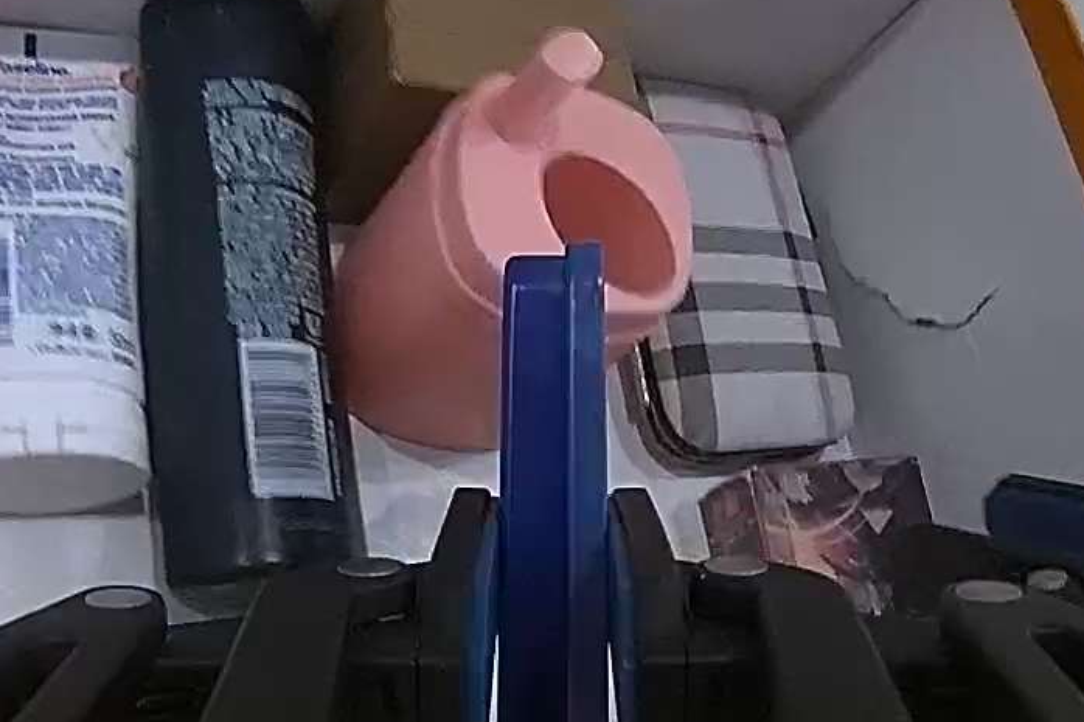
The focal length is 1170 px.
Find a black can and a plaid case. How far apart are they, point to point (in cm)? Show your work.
Black can: at (239, 264), depth ≈ 21.6 cm
Plaid case: at (747, 277), depth ≈ 29.5 cm
Gap across the image ≈ 10.8 cm
Depth gap = 29.5 − 21.6 = 7.9 cm
Straight-line distance = √(gap across the image² + depth gap²) = √(10.8² + 7.9²) = 13.4 cm
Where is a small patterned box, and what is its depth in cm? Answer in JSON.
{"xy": [816, 528], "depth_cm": 27.2}
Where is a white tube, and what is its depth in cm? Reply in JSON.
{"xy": [33, 264], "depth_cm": 19.8}
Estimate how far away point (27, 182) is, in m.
0.207
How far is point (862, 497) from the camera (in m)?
0.283
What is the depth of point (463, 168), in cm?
21.1
